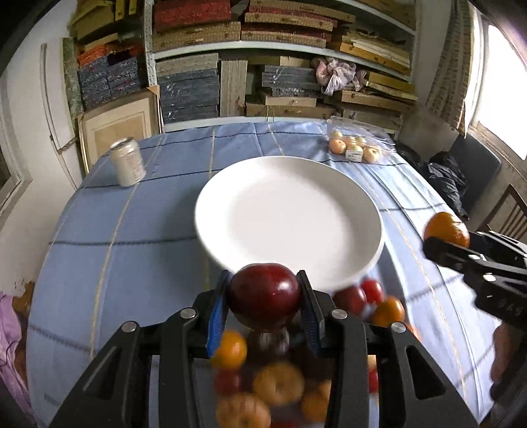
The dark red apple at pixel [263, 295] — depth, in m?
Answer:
0.092 m.
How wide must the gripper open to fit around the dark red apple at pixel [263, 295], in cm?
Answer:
3.6 cm.
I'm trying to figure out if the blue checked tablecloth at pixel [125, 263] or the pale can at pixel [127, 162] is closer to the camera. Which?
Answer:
The blue checked tablecloth.
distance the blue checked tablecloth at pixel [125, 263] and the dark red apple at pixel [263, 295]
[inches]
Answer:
9.4 in.
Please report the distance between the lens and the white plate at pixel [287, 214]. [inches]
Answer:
11.8 in.
